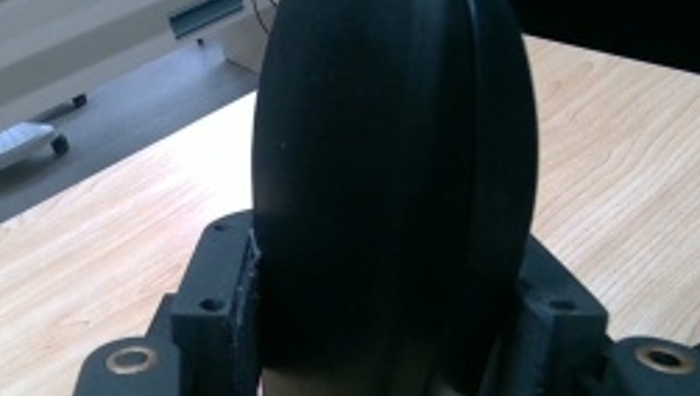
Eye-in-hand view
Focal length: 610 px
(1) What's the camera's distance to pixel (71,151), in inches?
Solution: Close to 74.2in.
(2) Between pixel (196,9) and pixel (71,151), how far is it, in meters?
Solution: ~0.675m
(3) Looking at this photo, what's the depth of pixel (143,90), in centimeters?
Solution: The camera is 216.2cm from pixel (143,90).
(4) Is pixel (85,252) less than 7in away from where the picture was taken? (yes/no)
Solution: no
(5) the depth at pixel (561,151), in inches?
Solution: 18.0in from the camera.
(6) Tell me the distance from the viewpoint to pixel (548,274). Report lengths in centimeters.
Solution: About 8.5cm.
